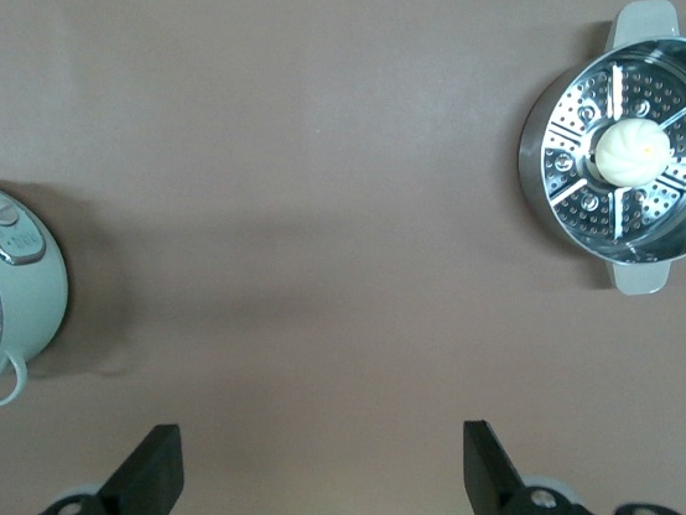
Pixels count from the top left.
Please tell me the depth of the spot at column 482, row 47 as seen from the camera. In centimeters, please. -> 54.7 centimeters.
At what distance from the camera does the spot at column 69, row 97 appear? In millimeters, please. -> 582 millimeters.
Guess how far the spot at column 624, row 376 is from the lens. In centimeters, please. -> 62.4 centimeters.
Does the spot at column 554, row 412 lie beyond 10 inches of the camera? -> Yep.
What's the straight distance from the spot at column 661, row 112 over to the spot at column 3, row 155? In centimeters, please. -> 79.9 centimeters.
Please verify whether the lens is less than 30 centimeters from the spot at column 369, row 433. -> Nope.
